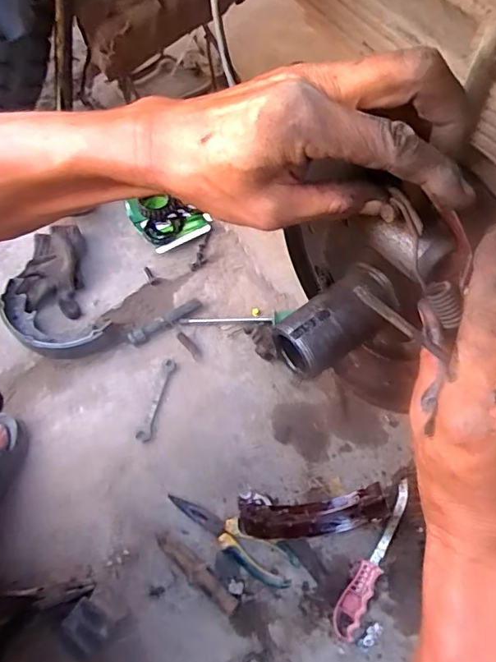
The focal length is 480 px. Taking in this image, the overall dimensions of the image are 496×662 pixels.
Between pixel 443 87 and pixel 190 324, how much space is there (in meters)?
0.623

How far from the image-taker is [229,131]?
231 millimetres

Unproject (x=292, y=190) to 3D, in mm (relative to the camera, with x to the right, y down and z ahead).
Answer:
(23, -72, 247)

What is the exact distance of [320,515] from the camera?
2.130ft

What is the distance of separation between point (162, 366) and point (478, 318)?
608mm

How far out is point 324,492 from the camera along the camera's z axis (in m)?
0.685

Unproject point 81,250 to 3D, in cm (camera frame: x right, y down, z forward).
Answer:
(-29.3, -14.1, 85.0)

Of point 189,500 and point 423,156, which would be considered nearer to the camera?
point 423,156

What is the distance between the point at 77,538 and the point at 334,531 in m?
0.354

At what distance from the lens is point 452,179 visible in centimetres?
22.6

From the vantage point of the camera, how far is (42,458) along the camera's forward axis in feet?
2.350

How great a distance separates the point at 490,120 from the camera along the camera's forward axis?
0.303 m

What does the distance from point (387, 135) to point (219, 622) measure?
0.621 meters

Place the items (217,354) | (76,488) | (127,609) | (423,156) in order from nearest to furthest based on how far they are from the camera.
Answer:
1. (423,156)
2. (127,609)
3. (76,488)
4. (217,354)

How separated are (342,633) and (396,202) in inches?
22.20

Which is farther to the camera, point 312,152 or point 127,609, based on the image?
point 127,609

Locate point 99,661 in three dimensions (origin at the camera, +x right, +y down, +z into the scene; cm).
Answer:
(-18.6, 41.4, 60.4)

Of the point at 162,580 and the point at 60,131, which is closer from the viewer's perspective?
the point at 60,131

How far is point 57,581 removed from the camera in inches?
25.17

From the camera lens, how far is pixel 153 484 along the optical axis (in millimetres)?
701

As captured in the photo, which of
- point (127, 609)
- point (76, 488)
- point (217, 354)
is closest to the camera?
point (127, 609)

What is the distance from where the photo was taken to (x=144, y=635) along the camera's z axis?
0.617 metres

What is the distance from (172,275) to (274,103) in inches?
25.58
